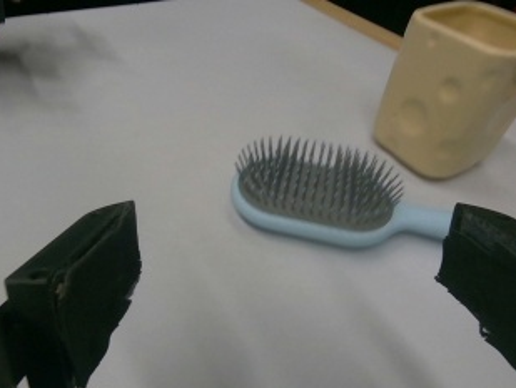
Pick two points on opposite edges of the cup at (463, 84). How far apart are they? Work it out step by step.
Real size ~ 10.4 cm
Opposite edges: (401, 43), (513, 118)
Size in pixels = sqrt((513 - 401)**2 + (118 - 43)**2) = 135 px
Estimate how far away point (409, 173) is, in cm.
30.7
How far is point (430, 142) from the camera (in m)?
0.278
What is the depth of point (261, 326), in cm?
20.2
